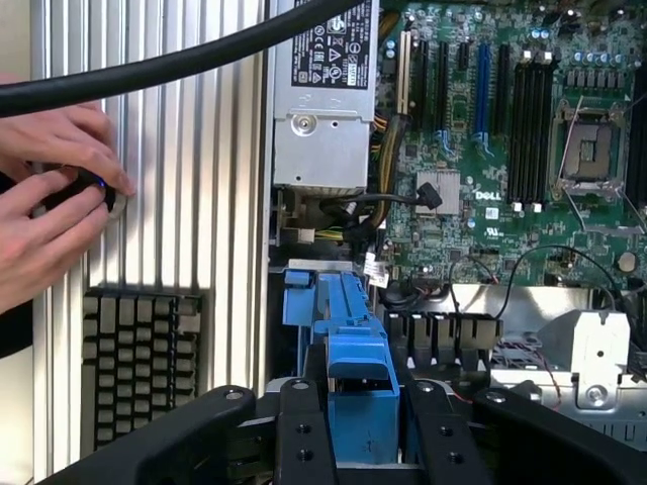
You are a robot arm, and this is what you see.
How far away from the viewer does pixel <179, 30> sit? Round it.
42 cm.

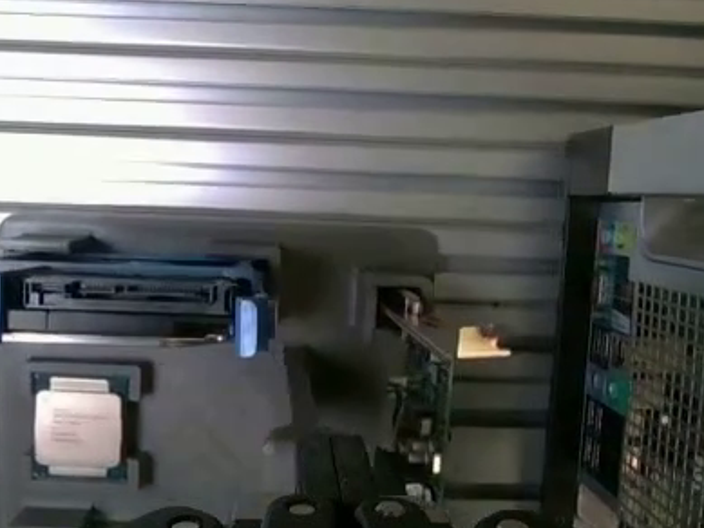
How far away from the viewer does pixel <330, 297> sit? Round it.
35 cm.

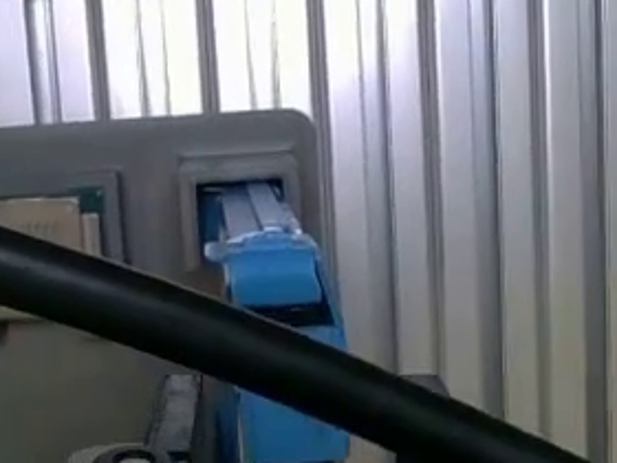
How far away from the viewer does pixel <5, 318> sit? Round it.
30 cm.

